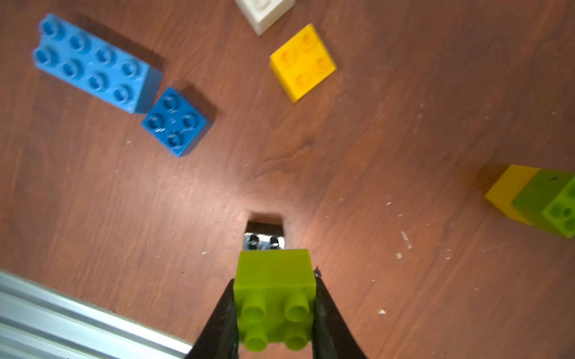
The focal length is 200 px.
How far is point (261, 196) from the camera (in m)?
0.165
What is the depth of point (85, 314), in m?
0.178
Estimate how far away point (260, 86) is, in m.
0.150
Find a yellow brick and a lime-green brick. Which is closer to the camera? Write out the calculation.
Yellow brick: at (302, 64), depth ≈ 13.1 cm
Lime-green brick: at (274, 283), depth ≈ 7.5 cm
Comparison: 7.5 < 13.1
Closer to the camera: lime-green brick
